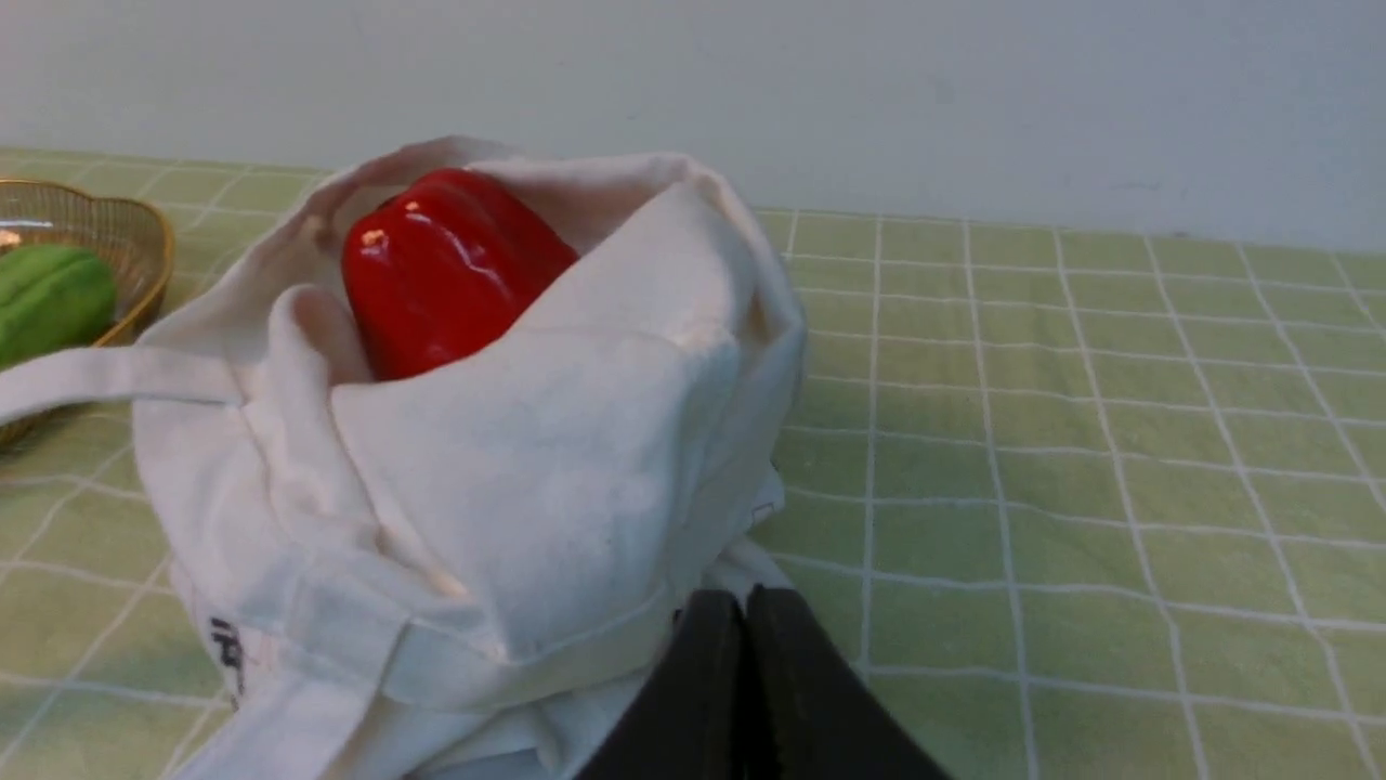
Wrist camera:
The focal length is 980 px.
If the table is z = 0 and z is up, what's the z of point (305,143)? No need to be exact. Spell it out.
Eighteen millimetres.
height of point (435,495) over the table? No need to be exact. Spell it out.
One hundred eight millimetres.
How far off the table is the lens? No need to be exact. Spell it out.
Two hundred forty-eight millimetres.
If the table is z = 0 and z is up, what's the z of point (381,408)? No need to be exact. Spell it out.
One hundred twelve millimetres.
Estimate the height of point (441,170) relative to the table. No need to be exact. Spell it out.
One hundred thirteen millimetres.
